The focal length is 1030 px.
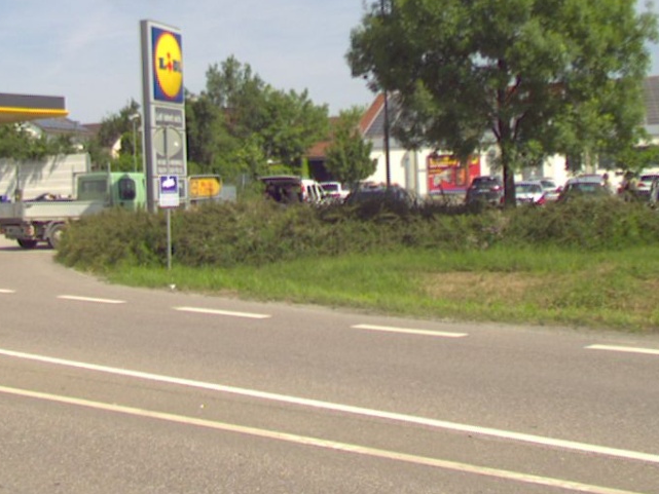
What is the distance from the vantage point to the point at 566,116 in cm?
2044

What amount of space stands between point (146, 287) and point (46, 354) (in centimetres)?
806

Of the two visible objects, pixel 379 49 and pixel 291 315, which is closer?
pixel 291 315

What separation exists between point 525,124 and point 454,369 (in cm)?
1186

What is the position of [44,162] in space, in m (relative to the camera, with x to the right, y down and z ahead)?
(-17.99, -5.14, 63.09)

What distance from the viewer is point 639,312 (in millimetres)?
14153

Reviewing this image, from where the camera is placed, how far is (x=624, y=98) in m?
19.9

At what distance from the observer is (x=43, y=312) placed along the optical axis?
1459cm

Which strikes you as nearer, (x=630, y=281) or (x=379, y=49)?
(x=630, y=281)

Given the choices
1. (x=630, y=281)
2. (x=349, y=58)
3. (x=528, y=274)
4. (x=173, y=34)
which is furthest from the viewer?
(x=173, y=34)

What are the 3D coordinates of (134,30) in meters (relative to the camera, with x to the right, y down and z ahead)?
(-5.14, -5.53, 26.36)

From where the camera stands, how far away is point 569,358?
9753 mm

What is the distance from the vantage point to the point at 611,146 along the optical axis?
68.6 feet

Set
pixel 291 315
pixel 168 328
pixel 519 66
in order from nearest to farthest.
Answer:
pixel 168 328 < pixel 291 315 < pixel 519 66

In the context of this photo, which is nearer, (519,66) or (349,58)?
(519,66)

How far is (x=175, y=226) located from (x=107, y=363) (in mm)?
11193

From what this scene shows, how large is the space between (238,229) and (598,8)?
796cm

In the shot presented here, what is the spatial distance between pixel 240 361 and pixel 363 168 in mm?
29902

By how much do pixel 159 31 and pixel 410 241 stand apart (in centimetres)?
1101

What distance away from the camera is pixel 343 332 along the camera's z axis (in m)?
12.1

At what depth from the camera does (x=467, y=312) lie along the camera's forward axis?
523 inches

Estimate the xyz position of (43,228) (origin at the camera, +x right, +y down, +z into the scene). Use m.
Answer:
(-8.36, -0.52, 29.25)

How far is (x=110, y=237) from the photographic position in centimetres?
2239
